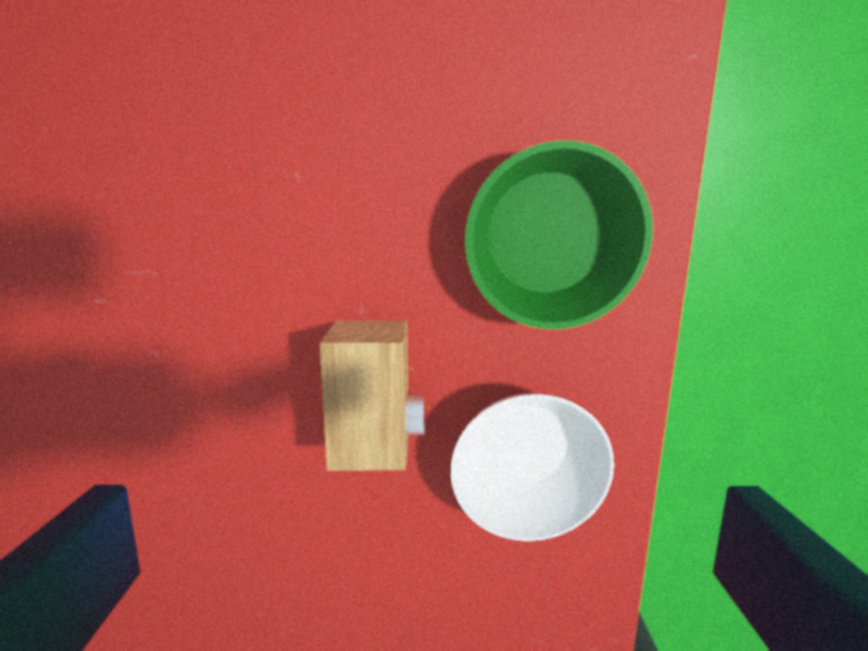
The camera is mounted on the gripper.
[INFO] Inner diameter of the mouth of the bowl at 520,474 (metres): 0.078 m
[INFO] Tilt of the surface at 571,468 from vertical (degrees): 38 deg
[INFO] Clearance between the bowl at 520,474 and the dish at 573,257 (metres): 0.032 m
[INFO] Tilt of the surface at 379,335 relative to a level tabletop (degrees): 90 deg
